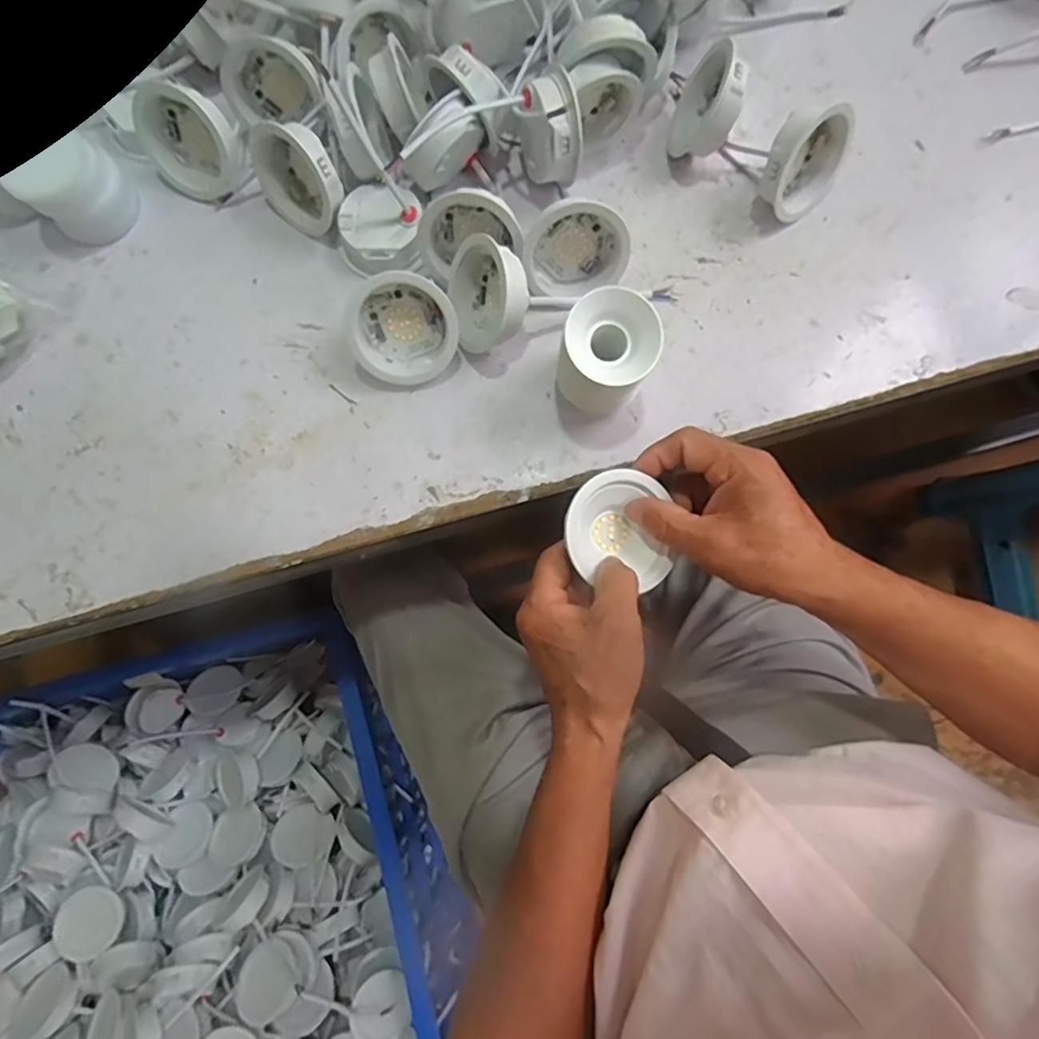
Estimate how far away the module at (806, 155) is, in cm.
41.3
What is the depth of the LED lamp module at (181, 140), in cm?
42.6
